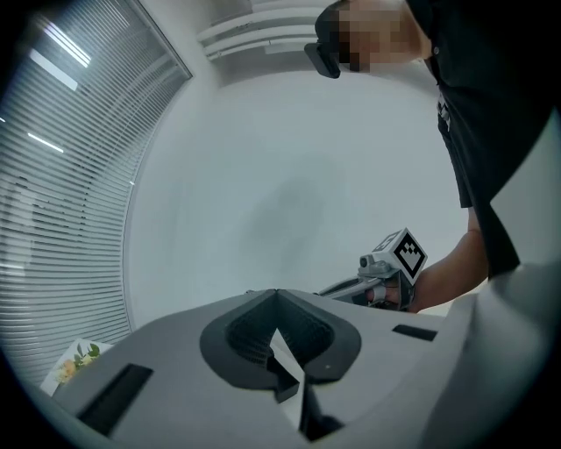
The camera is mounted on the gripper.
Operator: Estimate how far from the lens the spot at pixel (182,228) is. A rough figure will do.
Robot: From where the picture was taken, the spot at pixel (182,228) is about 69 centimeters away.
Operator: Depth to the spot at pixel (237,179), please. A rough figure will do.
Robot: The spot at pixel (237,179) appears at a camera distance of 66 centimeters.
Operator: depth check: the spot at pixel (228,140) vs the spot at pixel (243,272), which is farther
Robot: Looking at the spot at pixel (228,140) and the spot at pixel (243,272), the one further back is the spot at pixel (228,140).
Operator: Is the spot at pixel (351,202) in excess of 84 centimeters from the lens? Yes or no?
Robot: no
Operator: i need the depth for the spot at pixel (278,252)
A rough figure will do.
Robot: Looking through the camera, the spot at pixel (278,252) is about 58 centimeters away.
